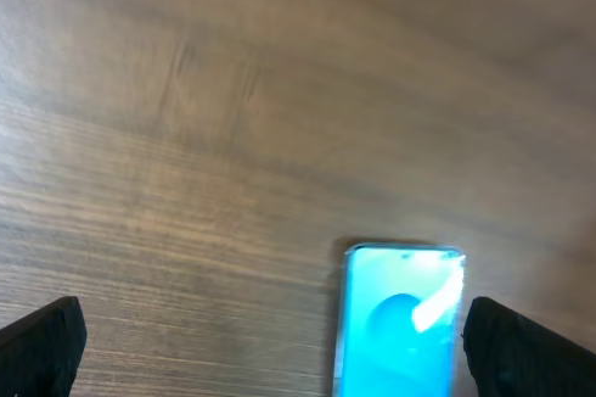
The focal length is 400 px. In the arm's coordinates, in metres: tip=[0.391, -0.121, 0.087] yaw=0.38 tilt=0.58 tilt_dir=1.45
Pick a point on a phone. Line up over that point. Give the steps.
Phone: at (401, 292)
Spot straight below the gripper: (215, 257)
Error right in the picture: about 0.098 m
Error up in the picture: about -0.022 m
Picture right, in the arm's axes = (cos(yaw), sin(yaw)) = (cos(0.38), sin(0.38)) = (0.929, 0.371)
Picture up, in the arm's axes = (-sin(yaw), cos(yaw)) = (-0.371, 0.929)
Move = error right * picture right + error up * picture up = 0.098 * (0.929, 0.371) + (-0.022) * (-0.371, 0.929) = (0.099, 0.016) m
Target = tip + move = (0.391, -0.121) + (0.099, 0.016) = (0.490, -0.105) m
Distance to move = sqrt(0.099^2 + 0.016^2) = 0.100 m
Lined up before the move (within 0.02 m)? 0.100 >= 0.02, so no
